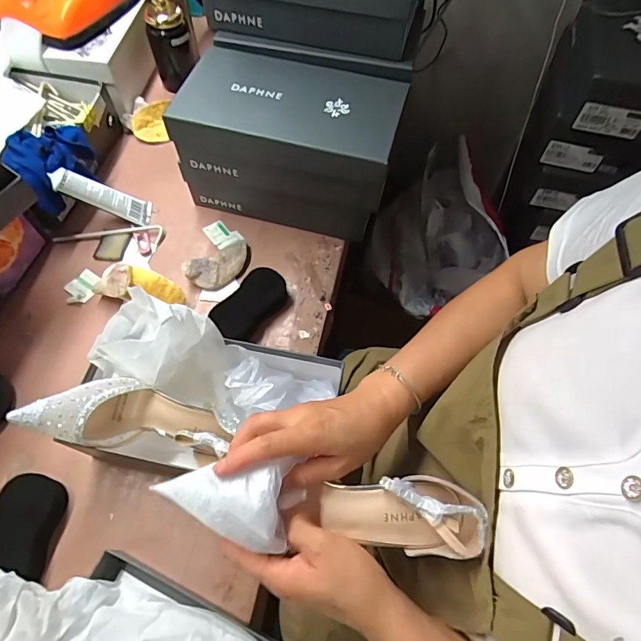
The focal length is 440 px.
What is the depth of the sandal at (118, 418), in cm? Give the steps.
Opposite edges: (5, 417), (230, 434)
True size: about 25.2 cm
Size in pixels = sqrt((230 - 5)^2 + (434 - 417)^2) = 226 px
Distance = focal length * true size / size in pixels = 440 * 25.2 / 226 = 49.1 cm
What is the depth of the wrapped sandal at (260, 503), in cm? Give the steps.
Opposite edges: (163, 497), (483, 505)
True size: about 24.5 cm
Size in pixels = sqrt((483 - 163)^2 + (505 - 497)^2) = 320 px
Distance = focal length * true size / size in pixels = 440 * 24.5 / 320 = 33.7 cm
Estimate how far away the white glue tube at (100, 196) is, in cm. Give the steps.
Opposite edges: (48, 175), (151, 217)
True size: about 17.5 cm
Size in pixels = sqrt((151 - 48)^2 + (217 - 175)^2) = 111 px
Distance = focal length * true size / size in pixels = 440 * 17.5 / 111 = 69.4 cm
